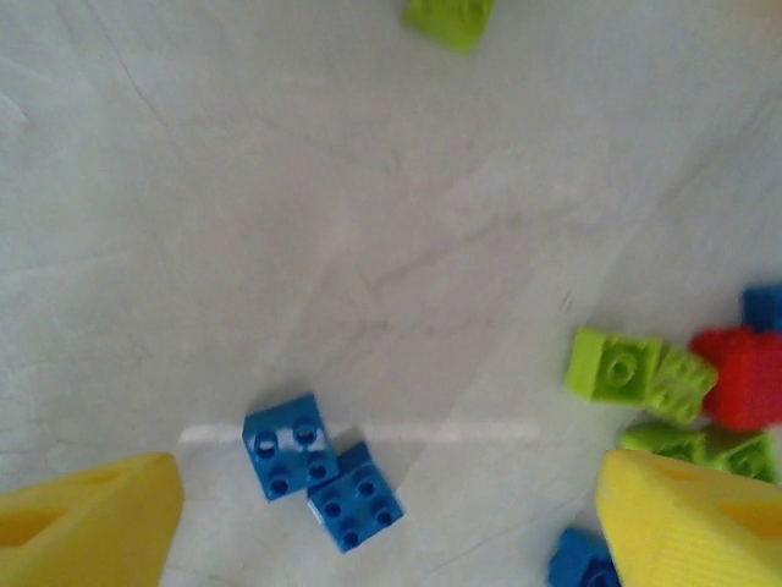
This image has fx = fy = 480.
Q: Teleop here, how wide is the blue brick at pixel x=286, y=439 so I can set the jaws? Give it in millimeters.
A: Around 30 millimetres.
Q: How far is the blue brick at pixel x=286, y=439 away from the small lime brick at pixel x=455, y=23? Give it in millimeters.
A: Around 176 millimetres.
